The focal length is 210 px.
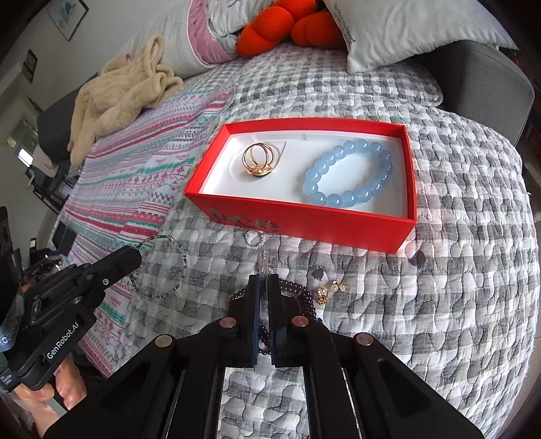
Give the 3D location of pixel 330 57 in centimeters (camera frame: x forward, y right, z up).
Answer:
(35.9, 16.0, 41.4)

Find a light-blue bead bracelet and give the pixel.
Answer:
(348, 174)

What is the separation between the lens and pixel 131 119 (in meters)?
0.603

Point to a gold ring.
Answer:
(258, 160)

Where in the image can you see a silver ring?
(254,238)

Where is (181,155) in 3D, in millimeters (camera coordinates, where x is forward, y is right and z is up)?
(390, -172, 152)

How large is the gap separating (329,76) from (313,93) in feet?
0.294

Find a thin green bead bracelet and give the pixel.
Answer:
(158, 266)

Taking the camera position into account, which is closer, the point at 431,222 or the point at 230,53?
the point at 431,222

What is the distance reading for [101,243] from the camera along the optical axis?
0.391 m

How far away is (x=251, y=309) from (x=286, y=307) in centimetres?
1.6

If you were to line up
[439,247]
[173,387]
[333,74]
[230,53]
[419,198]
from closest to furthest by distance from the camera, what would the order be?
[173,387] → [439,247] → [419,198] → [333,74] → [230,53]

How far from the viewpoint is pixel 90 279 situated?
0.331 feet

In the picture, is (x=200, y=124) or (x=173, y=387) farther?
(x=200, y=124)

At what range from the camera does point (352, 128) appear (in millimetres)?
153

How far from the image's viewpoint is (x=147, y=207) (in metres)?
0.340

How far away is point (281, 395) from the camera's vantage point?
0.123 m

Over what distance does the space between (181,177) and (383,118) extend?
332mm

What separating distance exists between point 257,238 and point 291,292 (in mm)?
62

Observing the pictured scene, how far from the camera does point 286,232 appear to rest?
0.178m

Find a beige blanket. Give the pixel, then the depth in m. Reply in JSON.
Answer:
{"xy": [122, 91], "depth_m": 0.614}

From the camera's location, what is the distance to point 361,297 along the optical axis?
14.2cm

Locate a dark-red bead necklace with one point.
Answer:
(298,290)
